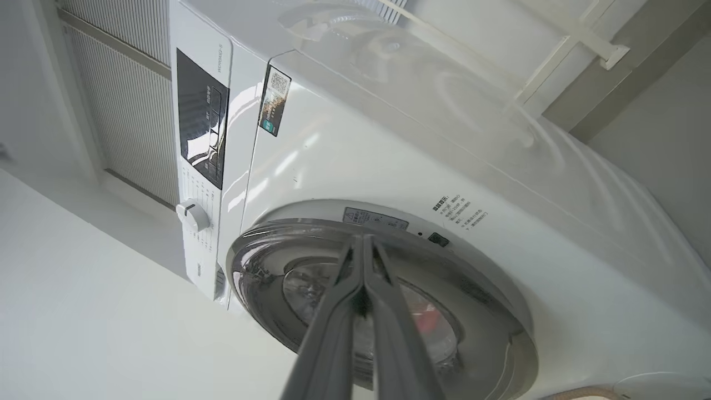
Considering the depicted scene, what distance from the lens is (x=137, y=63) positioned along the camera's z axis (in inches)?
49.16

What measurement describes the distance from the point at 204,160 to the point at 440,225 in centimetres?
30.1

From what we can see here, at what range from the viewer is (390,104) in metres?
0.28

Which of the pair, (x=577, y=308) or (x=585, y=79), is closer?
(x=577, y=308)

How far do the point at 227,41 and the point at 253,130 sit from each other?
0.09 metres

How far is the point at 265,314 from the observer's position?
443mm

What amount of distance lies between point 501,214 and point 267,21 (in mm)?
306

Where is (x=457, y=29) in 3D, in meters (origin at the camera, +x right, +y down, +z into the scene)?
(0.329, -0.543, 0.866)

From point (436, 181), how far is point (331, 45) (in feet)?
0.68

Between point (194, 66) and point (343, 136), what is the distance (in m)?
0.17

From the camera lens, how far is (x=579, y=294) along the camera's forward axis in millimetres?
270

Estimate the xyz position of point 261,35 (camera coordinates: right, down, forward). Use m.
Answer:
(-0.089, -0.155, 0.257)

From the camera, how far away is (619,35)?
73.7cm

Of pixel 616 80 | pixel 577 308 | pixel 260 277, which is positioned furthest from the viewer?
pixel 616 80

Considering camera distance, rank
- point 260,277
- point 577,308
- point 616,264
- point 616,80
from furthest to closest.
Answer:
point 616,80 > point 260,277 > point 577,308 > point 616,264

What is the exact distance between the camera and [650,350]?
0.28 meters

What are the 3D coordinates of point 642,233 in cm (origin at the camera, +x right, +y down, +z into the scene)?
(36.0, 4.4, 32.6)

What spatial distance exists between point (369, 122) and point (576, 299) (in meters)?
0.28

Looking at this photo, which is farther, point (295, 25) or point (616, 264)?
point (295, 25)

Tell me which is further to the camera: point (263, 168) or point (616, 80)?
point (616, 80)

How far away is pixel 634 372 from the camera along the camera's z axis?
1.025ft

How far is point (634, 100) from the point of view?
698 mm

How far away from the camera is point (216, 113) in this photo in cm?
29.6
